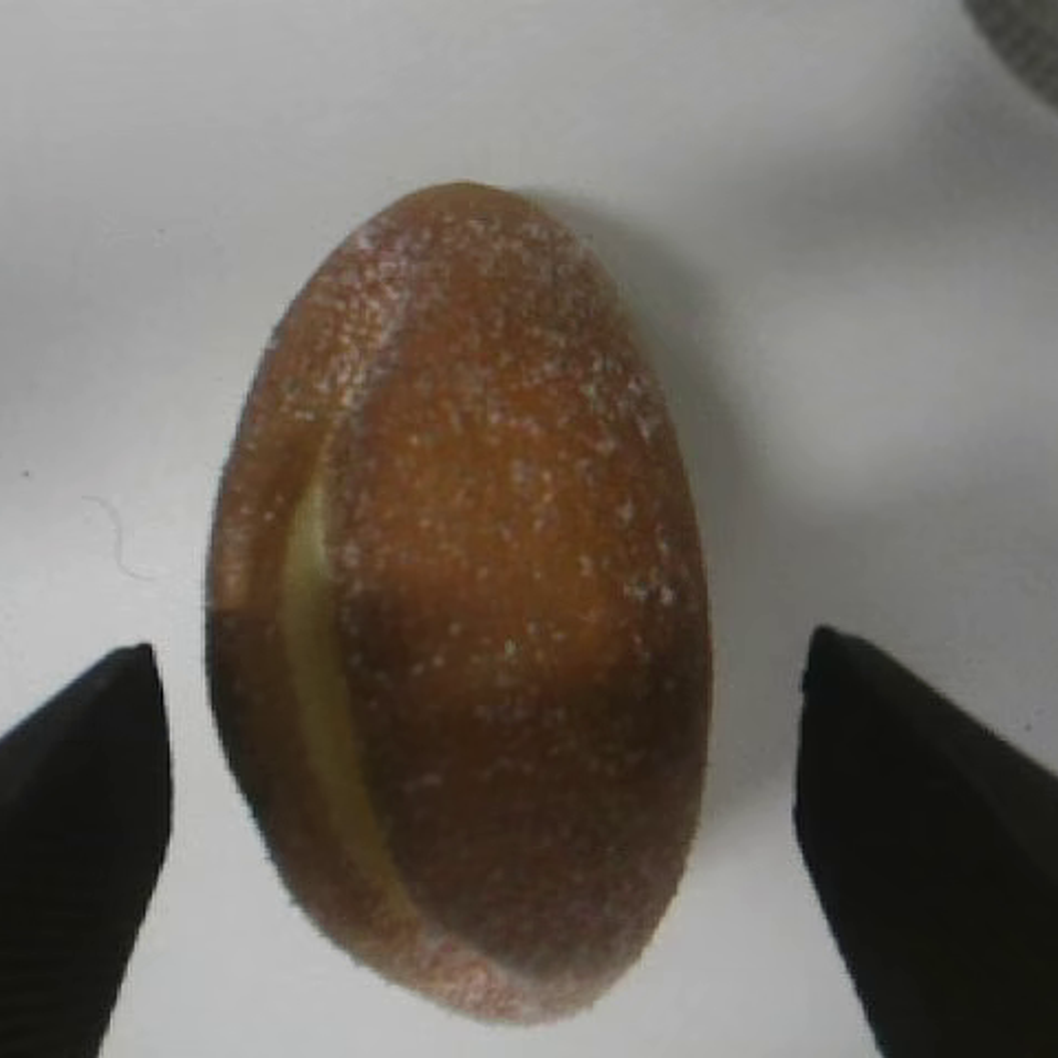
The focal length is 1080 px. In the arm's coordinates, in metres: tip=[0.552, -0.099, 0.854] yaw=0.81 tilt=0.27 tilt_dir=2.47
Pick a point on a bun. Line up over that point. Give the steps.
Bun: pixel (468, 598)
Spot straight below the gripper: (481, 715)
Offset right in the picture ≈ -0.002 m
Offset up in the picture ≈ 0.015 m
Picture right, in the arm's axes = (cos(yaw), sin(yaw)) = (cos(0.81), sin(0.81)) = (0.689, 0.724)
Picture up, in the arm's axes = (-sin(yaw), cos(yaw)) = (-0.724, 0.689)
Move = offset right * picture right + offset up * picture up = -0.002 * (0.689, 0.724) + 0.015 * (-0.724, 0.689) = (-0.012, 0.009) m
New position = tip + move = (0.552, -0.099) + (-0.012, 0.009) = (0.540, -0.090) m
Distance to move = sqrt((-0.012)^2 + 0.009^2) = 0.015 m
Lined up before moving (within 0.02 m)? 0.015 < 0.02, so yes
